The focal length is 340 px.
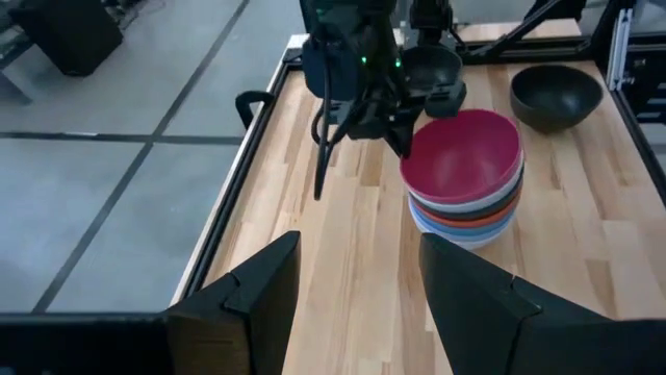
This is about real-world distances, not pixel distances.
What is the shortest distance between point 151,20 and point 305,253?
3954 mm

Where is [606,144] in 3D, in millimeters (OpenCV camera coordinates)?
(500, -85, 614)

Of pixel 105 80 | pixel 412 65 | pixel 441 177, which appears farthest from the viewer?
pixel 105 80

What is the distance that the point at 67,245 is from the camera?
1.82 m

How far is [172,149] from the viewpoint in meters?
2.17

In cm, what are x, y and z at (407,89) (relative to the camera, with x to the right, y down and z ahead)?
(8.7, -12.2, 40.6)

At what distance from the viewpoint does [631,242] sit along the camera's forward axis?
0.50 meters

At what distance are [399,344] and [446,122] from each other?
1.033 ft

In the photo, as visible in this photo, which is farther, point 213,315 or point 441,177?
point 441,177

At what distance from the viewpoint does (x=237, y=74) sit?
2.60 meters

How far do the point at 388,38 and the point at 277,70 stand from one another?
23.97 inches

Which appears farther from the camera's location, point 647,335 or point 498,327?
point 498,327

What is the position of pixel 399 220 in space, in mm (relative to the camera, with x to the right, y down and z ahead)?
(110, 52, 584)

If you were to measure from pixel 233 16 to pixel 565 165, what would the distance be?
11.233 feet

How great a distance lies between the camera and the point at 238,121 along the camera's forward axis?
7.328 feet

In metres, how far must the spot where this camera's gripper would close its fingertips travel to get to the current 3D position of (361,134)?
0.29

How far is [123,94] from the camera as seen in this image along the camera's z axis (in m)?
2.70

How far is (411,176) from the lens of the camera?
47.6 cm

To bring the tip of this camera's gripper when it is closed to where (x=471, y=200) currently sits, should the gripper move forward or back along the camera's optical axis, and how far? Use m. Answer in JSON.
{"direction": "forward", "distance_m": 0.273}

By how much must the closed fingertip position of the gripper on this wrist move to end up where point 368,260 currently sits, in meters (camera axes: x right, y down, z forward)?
(0.044, 0.095, 0.436)

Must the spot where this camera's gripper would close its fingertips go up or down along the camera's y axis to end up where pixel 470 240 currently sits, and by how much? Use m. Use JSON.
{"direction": "down", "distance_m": 0.045}

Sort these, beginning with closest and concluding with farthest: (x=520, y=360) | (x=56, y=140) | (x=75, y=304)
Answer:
(x=520, y=360) < (x=75, y=304) < (x=56, y=140)

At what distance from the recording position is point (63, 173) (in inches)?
86.67

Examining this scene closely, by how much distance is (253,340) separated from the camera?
0.199ft

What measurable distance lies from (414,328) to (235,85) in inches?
94.79

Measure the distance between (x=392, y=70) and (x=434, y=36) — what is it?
48.5cm
